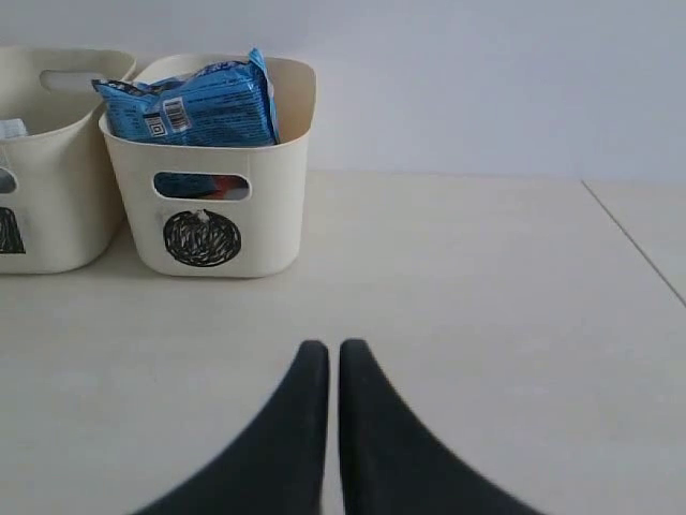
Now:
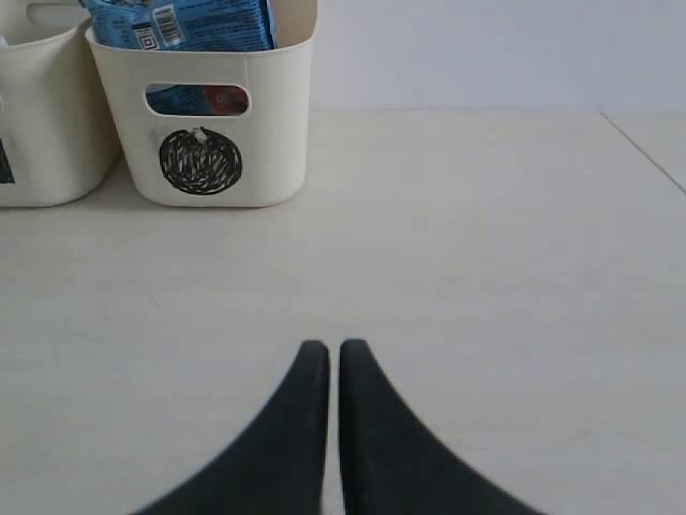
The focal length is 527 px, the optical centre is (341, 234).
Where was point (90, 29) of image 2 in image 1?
[103, 116]
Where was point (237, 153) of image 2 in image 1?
[236, 232]
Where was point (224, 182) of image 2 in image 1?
[223, 256]
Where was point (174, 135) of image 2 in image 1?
[178, 215]
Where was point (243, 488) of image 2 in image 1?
on the gripper
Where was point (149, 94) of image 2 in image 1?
[157, 179]
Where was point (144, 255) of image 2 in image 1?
[146, 328]
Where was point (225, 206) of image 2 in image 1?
[224, 276]
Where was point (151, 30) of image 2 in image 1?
[160, 119]
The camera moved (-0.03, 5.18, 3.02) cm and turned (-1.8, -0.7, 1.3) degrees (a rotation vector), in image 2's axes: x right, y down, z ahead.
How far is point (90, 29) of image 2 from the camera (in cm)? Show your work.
Match in image 1: (103, 116)
Lens distortion: small
Without the rotation = (103, 116) rotated by (1.8, 0.7, -1.3) degrees = (106, 105)
Disparity in y = 105 - 29 = 76 px
Pixels from centre = 105 - 234 = -129 px
Depth = (focal length * move down - pixels from centre * move ahead) / disparity = (527 * 5.18 - (-129) * 3.02) / 76 = (2729.86 - (-389.58)) / 76 = 3119.44 / 76 = 41.0 cm
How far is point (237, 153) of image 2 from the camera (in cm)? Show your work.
Match in image 1: (236, 232)
Lens distortion: small
Without the rotation = (236, 232) rotated by (1.8, 0.7, -1.3) degrees = (242, 218)
Disparity in y = 218 - 153 = 65 px
Pixels from centre = 218 - 234 = -16 px
Depth = (focal length * move down - pixels from centre * move ahead) / disparity = (527 * 5.18 - (-16) * 3.02) / 65 = (2729.86 - (-48.32)) / 65 = 2778.18 / 65 = 42.7 cm
